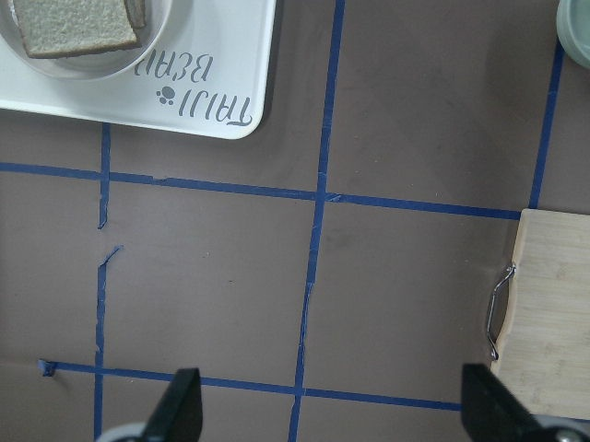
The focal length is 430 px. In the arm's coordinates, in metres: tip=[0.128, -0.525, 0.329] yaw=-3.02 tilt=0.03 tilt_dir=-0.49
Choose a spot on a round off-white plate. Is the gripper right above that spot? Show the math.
Round off-white plate: at (95, 66)
Where the gripper would land: (315, 244)
Error right in the image ≈ -0.237 m
Error up in the image ≈ 0.202 m
Image right, in the arm's axes = (cos(yaw), sin(yaw)) = (cos(-3.02), sin(-3.02)) = (-0.993, -0.121)
Image up, in the arm's axes = (-sin(yaw), cos(yaw)) = (0.121, -0.993)
Move = error right * image right + error up * image up = -0.237 * (-0.993, -0.121) + 0.202 * (0.121, -0.993) = (0.260, -0.172) m
New position = tip + move = (0.128, -0.525) + (0.260, -0.172) = (0.388, -0.697) m
Length of the move = sqrt(0.260^2 + (-0.172)^2) = 0.312 m
Lined up (within 0.02 m)? 0.312 >= 0.02, so no
